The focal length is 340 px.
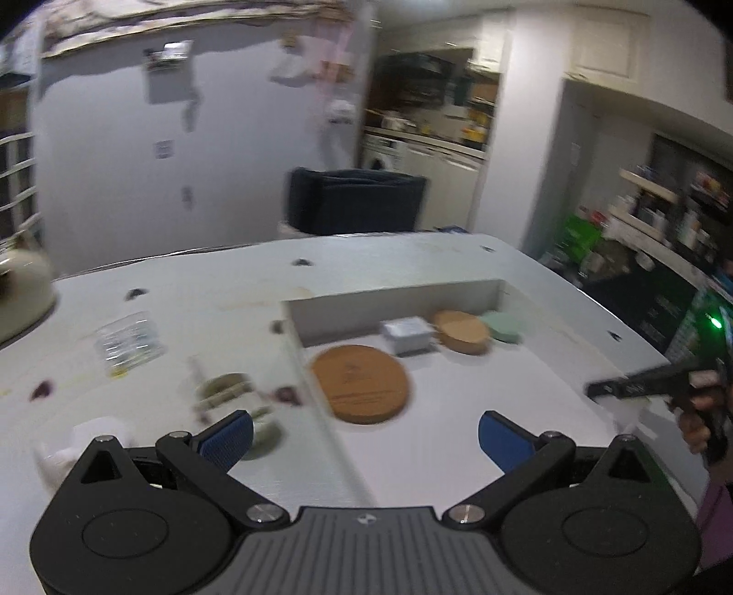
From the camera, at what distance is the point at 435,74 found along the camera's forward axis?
2.29m

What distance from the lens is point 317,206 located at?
0.71 m

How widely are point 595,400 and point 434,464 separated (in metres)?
0.23

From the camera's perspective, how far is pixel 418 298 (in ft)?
1.29

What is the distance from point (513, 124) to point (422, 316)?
69.86 inches

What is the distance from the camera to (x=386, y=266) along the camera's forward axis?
535 mm

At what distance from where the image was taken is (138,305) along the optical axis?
361mm

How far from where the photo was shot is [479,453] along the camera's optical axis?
10.29 inches

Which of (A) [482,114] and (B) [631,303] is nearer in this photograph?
(B) [631,303]

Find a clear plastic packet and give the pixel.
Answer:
(128, 341)

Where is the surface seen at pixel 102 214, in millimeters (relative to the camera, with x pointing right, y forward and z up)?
(-832, 796, 381)

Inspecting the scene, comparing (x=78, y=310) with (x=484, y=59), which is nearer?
(x=78, y=310)

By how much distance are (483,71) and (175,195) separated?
1943 mm

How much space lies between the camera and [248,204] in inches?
40.74

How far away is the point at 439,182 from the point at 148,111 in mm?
1932

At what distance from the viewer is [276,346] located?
0.34 meters

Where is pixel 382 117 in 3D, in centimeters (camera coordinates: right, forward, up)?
(15.3, 266.1, 197.2)

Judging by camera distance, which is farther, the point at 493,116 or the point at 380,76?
the point at 380,76
